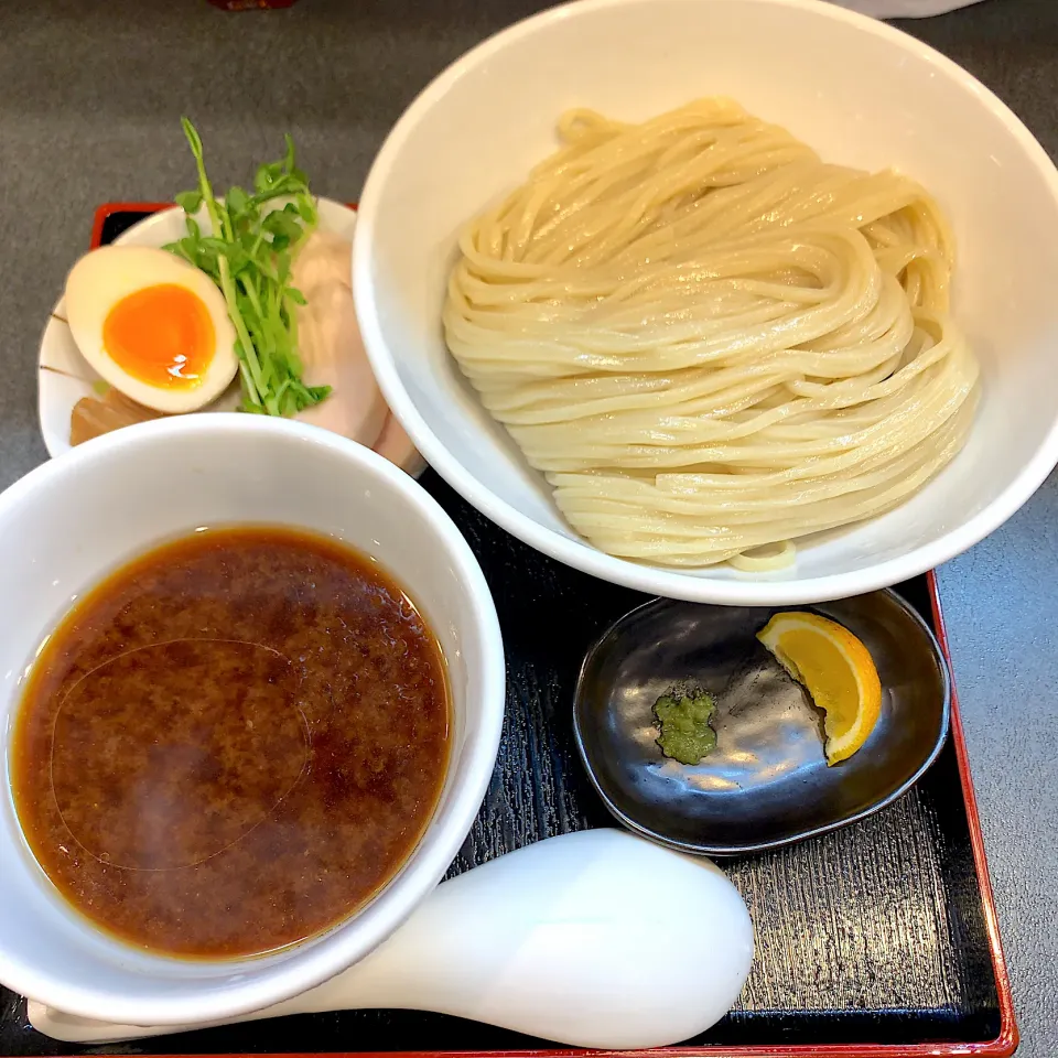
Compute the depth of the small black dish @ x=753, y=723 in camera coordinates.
Approximately 313 mm.
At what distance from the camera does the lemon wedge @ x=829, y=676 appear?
Depth: 309 mm.
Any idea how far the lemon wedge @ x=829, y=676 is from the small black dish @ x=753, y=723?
That's roughly 23 mm.
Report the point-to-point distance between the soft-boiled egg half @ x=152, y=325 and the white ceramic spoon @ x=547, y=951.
Around 206 mm.
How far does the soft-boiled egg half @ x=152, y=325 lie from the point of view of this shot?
352 mm.
